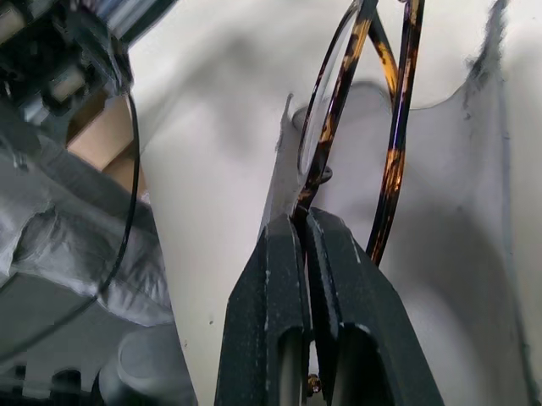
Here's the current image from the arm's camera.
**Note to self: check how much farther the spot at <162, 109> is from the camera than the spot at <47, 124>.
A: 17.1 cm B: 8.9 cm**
A

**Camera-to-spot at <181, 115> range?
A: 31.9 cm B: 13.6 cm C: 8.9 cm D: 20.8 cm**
A

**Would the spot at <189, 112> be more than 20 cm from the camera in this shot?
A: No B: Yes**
B

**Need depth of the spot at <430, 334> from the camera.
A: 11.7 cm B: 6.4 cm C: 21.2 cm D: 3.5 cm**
A

